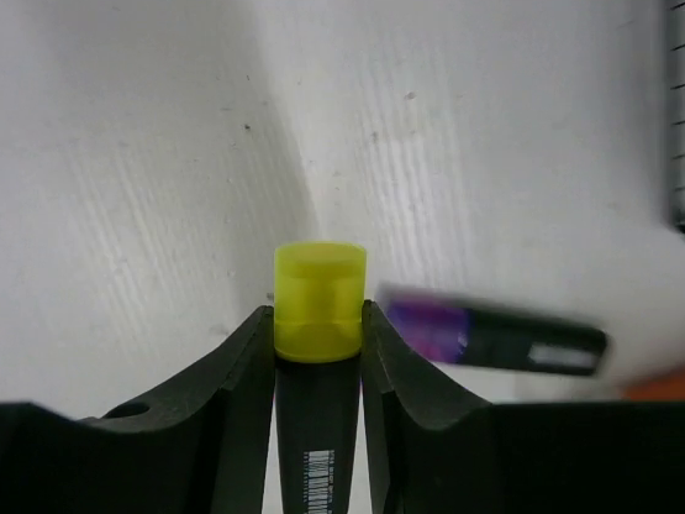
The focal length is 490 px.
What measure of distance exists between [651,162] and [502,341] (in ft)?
0.321

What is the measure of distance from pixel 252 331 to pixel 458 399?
2.23 inches

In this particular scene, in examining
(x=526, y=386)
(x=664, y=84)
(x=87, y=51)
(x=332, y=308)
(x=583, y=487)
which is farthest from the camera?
(x=526, y=386)

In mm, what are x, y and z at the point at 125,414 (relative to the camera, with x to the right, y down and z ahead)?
(-31, 22, 69)

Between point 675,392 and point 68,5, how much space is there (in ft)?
0.985

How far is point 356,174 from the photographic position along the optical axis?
19.6cm

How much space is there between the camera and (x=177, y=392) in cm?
8.2

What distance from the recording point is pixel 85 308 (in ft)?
0.674

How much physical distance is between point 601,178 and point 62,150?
0.217 m

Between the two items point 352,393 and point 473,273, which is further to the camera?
point 473,273

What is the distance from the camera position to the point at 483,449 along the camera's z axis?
0.033 metres

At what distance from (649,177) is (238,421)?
0.204 meters

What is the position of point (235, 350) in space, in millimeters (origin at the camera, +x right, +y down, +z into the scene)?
(-23, 20, 104)

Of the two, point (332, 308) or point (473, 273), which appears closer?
point (332, 308)

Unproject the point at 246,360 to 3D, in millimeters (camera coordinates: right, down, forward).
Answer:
(-19, 21, 98)

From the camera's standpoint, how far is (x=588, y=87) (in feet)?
0.629

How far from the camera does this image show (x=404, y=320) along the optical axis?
205 millimetres

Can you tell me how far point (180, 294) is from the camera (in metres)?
0.207

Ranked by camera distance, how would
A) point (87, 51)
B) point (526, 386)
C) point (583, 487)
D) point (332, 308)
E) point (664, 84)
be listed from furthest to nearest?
point (526, 386), point (664, 84), point (87, 51), point (332, 308), point (583, 487)

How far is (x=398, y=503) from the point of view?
61mm

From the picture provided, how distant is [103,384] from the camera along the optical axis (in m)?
0.219

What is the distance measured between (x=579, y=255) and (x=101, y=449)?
0.711ft

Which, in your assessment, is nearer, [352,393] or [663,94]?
[352,393]
